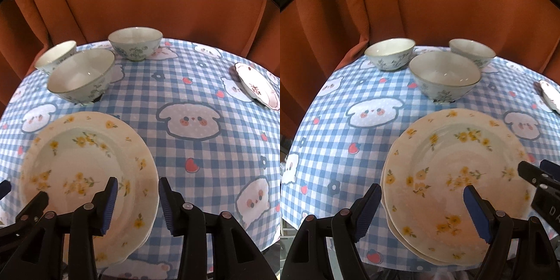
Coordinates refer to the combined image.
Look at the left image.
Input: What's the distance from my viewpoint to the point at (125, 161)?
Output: Approximately 5.9 in.
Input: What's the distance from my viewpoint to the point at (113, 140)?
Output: Approximately 6.1 in.
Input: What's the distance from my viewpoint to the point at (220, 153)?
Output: Approximately 7.5 in.
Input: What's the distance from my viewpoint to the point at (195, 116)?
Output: Approximately 8.6 in.
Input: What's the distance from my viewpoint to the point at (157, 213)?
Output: Approximately 6.2 in.
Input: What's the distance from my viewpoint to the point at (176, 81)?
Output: Approximately 10.1 in.
